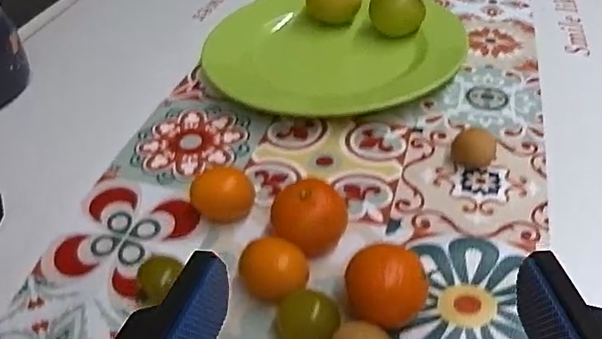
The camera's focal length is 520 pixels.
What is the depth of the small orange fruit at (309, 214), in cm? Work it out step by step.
Physical size ≈ 4.0 cm
Edges: (277, 193), (341, 235)
Size in pixels = sqrt((341 - 277)^2 + (235 - 193)^2) = 77 px
Distance = focal length * physical size / size in pixels = 520 * 4.0 / 77 = 27.0 cm
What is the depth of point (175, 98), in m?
0.392
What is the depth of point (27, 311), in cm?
22.9
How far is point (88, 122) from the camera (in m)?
0.368
